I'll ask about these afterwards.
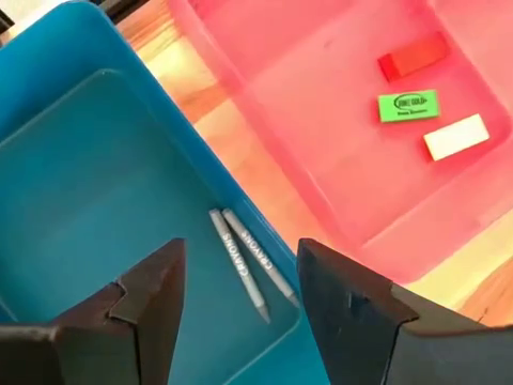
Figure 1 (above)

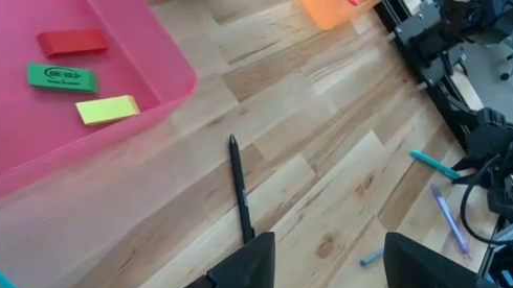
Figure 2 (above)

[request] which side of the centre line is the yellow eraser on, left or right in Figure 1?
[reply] right
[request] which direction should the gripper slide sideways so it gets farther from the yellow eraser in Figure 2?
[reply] right
